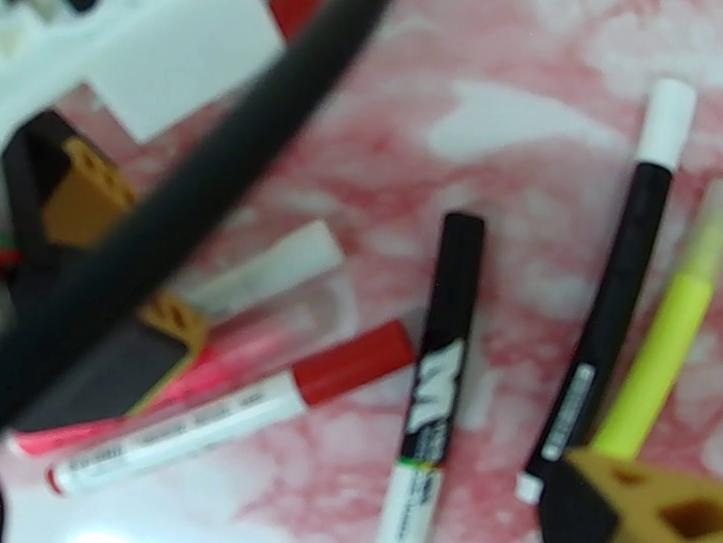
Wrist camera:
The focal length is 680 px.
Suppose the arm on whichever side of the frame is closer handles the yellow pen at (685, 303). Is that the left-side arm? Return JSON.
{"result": "no"}
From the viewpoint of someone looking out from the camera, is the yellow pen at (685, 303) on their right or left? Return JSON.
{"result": "right"}
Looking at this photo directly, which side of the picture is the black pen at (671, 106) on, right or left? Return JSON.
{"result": "right"}
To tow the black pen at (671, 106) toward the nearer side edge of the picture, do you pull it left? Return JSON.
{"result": "no"}
